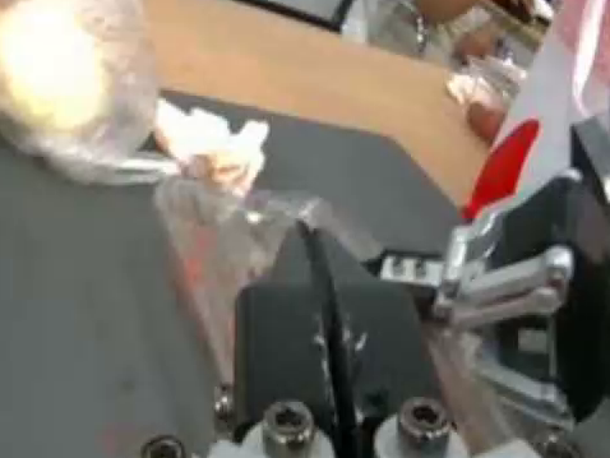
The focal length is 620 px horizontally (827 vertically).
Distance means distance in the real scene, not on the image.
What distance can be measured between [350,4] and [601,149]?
2.17 metres

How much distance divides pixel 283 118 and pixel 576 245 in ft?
1.11

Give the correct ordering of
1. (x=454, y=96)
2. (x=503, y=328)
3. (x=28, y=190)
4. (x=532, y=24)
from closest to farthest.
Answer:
(x=503, y=328)
(x=28, y=190)
(x=454, y=96)
(x=532, y=24)

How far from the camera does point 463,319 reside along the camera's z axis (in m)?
0.24

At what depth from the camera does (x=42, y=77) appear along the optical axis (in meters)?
0.31

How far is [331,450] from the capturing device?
94mm

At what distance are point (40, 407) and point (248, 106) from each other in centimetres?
32.6

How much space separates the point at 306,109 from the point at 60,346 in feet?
1.19

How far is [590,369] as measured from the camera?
24.4cm

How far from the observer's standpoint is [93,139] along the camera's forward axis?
32.3 centimetres

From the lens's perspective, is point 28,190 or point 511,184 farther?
point 511,184

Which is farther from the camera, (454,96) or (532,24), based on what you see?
(532,24)

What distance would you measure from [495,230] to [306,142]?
0.28 metres

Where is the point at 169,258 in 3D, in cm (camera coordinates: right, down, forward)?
(-6.9, 1.1, 31.0)

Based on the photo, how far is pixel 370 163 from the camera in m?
0.53

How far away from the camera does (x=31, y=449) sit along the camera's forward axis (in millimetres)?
203

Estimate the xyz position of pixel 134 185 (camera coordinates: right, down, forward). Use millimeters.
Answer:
(-97, -18, 347)

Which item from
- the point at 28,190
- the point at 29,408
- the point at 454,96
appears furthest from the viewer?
the point at 454,96

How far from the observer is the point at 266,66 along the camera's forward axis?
0.61 meters

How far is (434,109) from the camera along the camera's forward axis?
0.76 metres

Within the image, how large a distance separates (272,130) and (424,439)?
1.358ft

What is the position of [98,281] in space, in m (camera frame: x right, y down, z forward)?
(-0.095, 0.018, 0.279)
